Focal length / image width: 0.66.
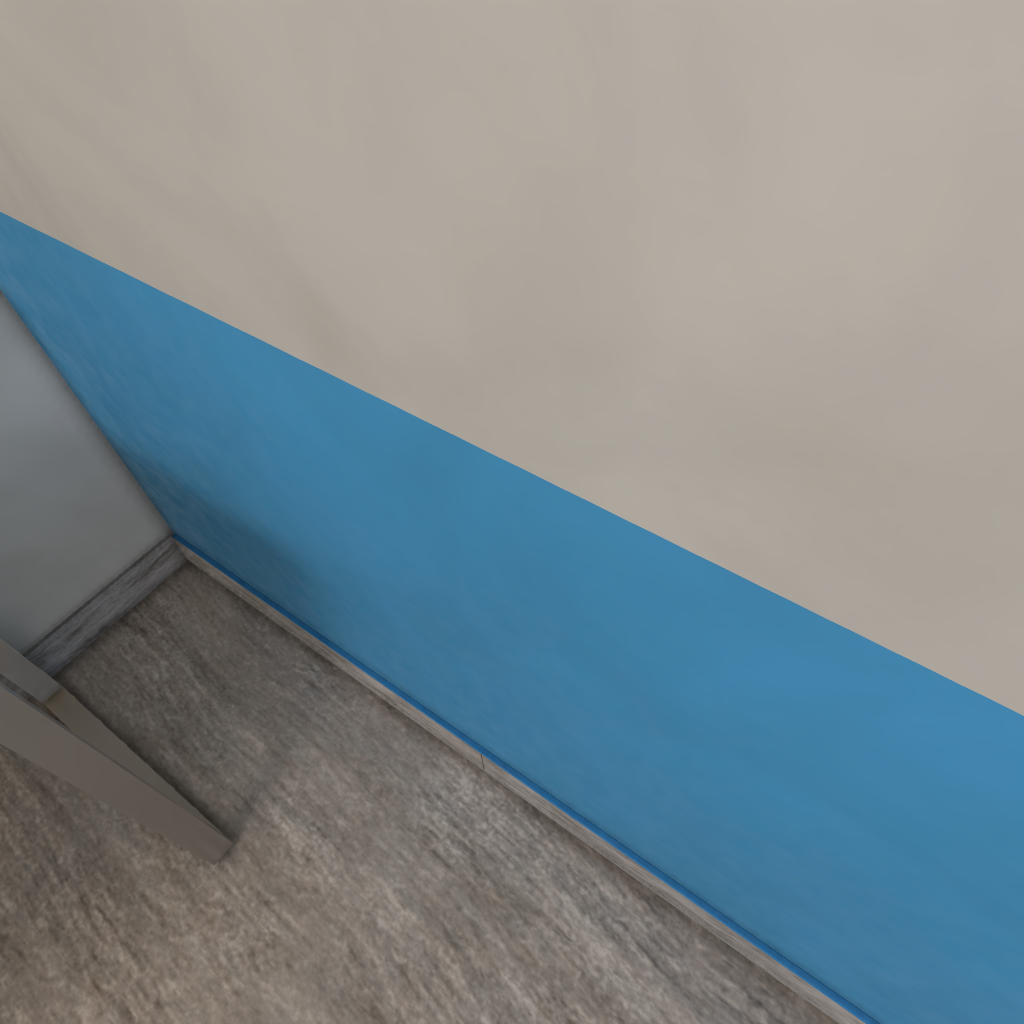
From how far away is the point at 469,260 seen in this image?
493 mm

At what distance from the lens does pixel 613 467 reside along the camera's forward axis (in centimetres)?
55.6

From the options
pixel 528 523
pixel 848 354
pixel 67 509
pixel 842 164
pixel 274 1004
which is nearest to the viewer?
pixel 842 164

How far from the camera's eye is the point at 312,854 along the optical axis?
1408mm

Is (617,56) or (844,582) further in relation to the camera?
(844,582)

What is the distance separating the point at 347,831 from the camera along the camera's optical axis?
56.40 inches

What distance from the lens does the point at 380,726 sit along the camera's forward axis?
156.9 cm

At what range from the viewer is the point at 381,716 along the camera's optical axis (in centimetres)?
158.4

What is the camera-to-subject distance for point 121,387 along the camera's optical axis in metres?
1.202

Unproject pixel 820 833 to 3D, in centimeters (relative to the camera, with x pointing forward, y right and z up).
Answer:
(78.1, 35.1, -36.6)

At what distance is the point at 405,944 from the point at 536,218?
4.424 ft

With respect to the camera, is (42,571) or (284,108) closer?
(284,108)

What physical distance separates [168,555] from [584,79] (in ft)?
5.806

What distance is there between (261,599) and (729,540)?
1383 mm

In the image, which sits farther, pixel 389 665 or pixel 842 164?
pixel 389 665

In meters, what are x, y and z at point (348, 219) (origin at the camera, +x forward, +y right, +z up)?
(0.540, -0.129, 0.230)

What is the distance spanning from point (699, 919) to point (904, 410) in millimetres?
1238

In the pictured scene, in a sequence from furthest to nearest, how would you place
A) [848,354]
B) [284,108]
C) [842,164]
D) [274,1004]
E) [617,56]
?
[274,1004], [284,108], [848,354], [617,56], [842,164]

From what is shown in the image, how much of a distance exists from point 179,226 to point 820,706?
77.7 cm

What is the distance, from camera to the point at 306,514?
1.080m

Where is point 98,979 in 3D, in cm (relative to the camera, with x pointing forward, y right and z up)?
(128.7, -77.5, -87.6)

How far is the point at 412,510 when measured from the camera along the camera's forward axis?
2.749 feet

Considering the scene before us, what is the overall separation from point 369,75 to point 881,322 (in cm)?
34.2
